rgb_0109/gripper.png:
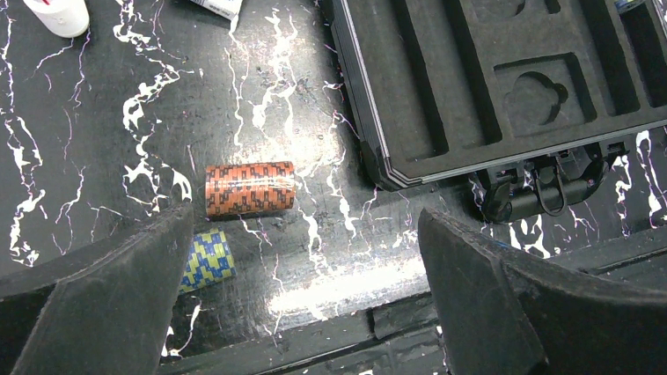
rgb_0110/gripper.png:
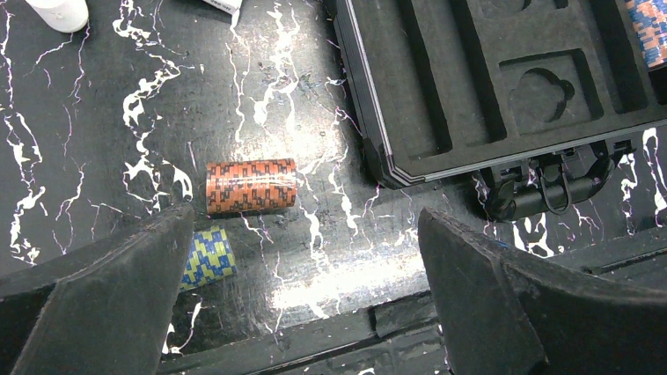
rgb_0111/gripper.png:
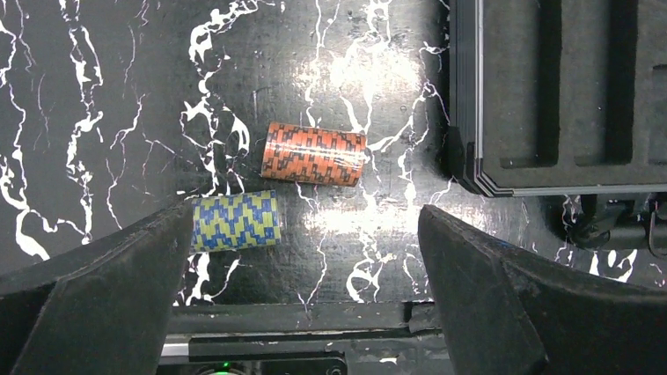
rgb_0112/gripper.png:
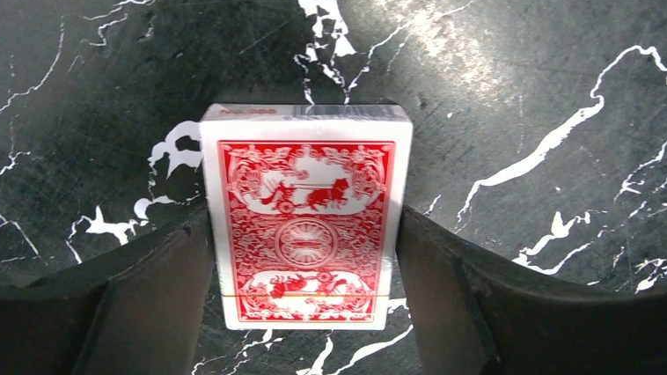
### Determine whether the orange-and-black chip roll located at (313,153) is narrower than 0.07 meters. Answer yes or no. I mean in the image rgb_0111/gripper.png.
Yes.

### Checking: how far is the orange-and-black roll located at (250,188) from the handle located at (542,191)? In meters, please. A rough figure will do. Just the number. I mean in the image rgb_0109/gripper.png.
0.27

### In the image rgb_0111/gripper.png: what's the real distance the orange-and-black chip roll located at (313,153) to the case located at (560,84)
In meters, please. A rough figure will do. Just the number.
0.17

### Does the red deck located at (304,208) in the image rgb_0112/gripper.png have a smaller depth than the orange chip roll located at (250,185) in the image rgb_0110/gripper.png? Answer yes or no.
Yes.

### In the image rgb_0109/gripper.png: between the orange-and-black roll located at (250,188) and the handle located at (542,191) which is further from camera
handle

